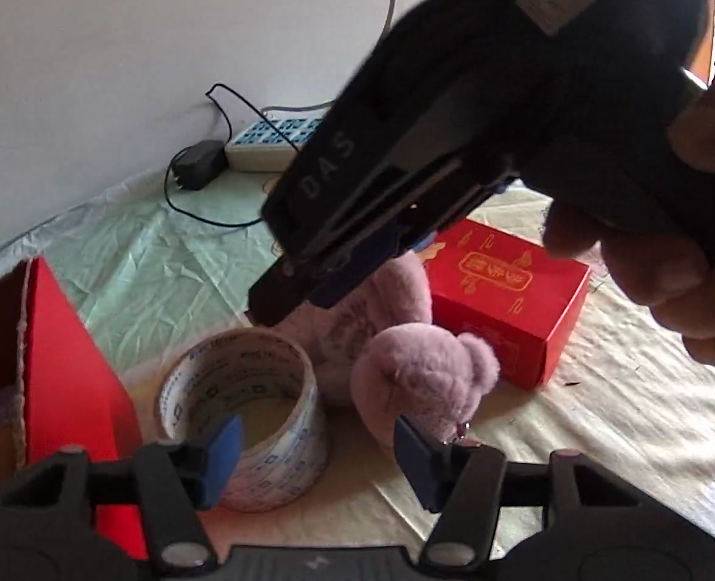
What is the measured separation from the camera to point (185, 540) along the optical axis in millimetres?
60

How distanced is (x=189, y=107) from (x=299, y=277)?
1.608 ft

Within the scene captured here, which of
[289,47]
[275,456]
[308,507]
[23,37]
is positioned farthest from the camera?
[289,47]

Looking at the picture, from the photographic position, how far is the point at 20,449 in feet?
0.339

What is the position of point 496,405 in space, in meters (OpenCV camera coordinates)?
(0.080, 0.065, 0.245)

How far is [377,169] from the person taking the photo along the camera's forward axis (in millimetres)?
100

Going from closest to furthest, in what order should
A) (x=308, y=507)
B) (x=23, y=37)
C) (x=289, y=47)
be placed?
(x=308, y=507) → (x=23, y=37) → (x=289, y=47)

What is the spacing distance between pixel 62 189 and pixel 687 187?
2.062ft

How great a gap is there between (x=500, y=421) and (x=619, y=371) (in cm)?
9.0

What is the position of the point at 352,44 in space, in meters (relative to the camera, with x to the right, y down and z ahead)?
(-0.001, -0.355, 0.585)

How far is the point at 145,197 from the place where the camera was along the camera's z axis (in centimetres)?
50.4

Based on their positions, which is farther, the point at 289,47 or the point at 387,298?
the point at 289,47

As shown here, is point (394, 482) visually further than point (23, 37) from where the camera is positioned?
No

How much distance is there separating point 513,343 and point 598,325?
9.0 centimetres

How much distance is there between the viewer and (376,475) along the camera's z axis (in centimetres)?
22.2

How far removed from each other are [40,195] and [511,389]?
585mm

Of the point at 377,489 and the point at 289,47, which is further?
the point at 289,47

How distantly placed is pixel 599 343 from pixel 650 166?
20.4 centimetres

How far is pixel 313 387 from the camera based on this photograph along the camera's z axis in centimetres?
20.1

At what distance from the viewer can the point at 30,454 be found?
0.104 m

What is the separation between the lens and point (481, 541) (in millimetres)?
63

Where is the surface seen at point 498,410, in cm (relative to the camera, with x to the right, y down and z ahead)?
(8.1, 6.7, 24.3)

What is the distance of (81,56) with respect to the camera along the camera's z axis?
1.384 feet
